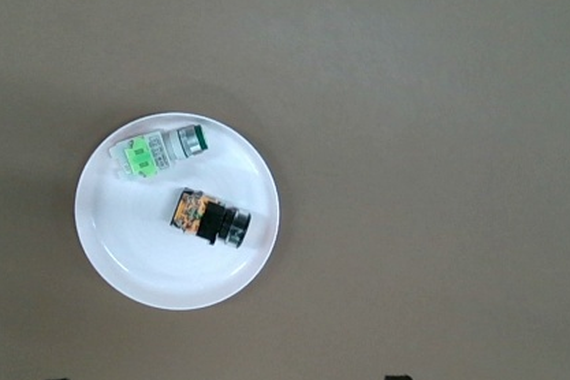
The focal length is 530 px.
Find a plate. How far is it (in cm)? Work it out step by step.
Pixel: (167, 268)
Edge pixels: (75, 211), (279, 211)
Size in the image = 279 − 75 = 204 px
Real size ≈ 18.5 cm
Depth = focal length × real size / size in the image = 530 × 18.5 / 204 = 48.1 cm
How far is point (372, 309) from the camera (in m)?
0.529
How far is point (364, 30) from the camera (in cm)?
46.9
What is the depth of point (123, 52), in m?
0.464
